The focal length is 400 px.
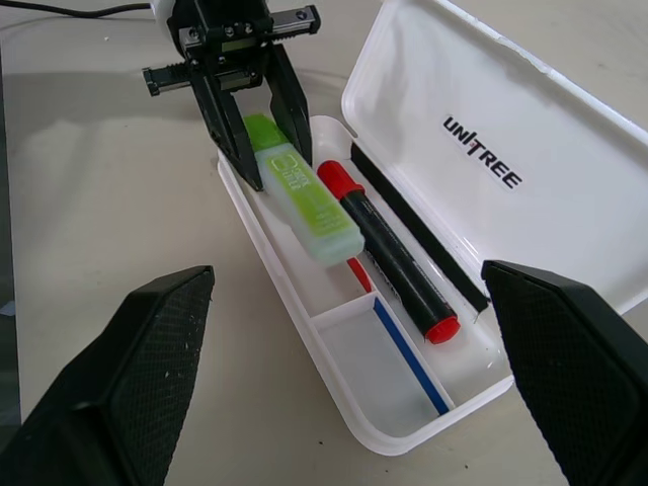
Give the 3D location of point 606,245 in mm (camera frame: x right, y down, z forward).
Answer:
(124, 1, 169)

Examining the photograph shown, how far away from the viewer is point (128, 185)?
0.255 m

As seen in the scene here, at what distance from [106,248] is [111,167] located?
0.067 meters

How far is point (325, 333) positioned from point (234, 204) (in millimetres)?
105

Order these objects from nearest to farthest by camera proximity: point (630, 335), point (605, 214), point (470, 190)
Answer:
1. point (630, 335)
2. point (605, 214)
3. point (470, 190)

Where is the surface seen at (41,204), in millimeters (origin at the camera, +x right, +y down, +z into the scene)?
(-170, -24, 240)

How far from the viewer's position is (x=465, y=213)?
0.229 metres

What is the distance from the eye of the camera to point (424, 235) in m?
0.233

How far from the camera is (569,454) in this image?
0.224 feet

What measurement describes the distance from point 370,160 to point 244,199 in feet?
0.291

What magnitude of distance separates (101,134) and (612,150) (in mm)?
304

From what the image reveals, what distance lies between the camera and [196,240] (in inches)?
9.19

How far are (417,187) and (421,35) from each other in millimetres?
91

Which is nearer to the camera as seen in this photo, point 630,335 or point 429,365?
point 630,335

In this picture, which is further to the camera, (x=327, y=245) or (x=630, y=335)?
(x=327, y=245)

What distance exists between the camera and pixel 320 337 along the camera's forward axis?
0.646 ft

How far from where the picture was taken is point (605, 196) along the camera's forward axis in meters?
0.168

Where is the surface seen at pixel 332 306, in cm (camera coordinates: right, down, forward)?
(0.7, 3.4, 21.0)

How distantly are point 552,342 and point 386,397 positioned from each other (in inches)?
4.70

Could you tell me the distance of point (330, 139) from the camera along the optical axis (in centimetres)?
29.1

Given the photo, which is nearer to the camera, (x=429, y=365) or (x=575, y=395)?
(x=575, y=395)

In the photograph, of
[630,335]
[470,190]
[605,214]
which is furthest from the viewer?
[470,190]

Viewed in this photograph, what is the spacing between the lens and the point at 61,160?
26.4cm
